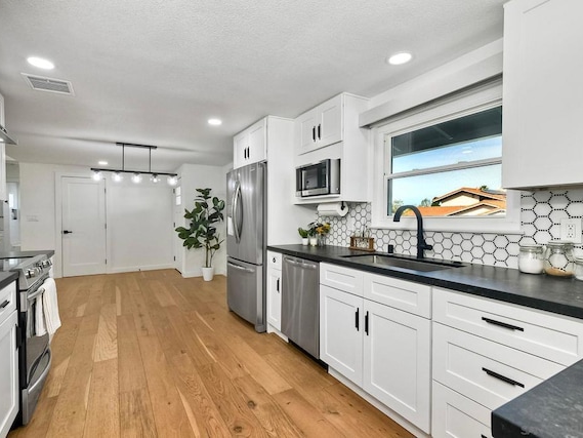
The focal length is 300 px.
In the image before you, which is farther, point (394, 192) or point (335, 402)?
point (394, 192)

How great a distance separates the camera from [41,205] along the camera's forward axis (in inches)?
228

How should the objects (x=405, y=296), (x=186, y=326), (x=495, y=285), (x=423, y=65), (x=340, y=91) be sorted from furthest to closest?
1. (x=186, y=326)
2. (x=340, y=91)
3. (x=423, y=65)
4. (x=405, y=296)
5. (x=495, y=285)

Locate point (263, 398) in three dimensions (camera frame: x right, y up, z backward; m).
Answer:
(-0.19, -1.25, -2.10)

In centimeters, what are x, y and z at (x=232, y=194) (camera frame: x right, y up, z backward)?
(-76, 31, -383)

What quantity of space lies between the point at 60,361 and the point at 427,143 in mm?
3601

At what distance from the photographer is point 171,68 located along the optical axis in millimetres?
2190

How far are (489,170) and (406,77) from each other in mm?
950

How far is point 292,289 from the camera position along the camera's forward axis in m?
2.85

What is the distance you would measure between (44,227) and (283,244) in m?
5.38

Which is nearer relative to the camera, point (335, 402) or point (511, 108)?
point (511, 108)

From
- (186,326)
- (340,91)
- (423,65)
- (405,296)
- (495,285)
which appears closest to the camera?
(495,285)

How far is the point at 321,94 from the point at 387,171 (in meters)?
0.92

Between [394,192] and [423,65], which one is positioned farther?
[394,192]

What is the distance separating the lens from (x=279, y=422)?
6.09 feet

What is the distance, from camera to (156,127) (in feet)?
11.9

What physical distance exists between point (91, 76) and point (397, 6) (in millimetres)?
2192

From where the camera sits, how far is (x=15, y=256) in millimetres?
2407

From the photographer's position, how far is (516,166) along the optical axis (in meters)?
1.59

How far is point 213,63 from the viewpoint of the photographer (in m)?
2.14

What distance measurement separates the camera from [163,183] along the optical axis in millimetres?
6966

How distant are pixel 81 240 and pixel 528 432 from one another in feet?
24.4

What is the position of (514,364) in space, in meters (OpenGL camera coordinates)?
(0.93, -0.61, -1.30)
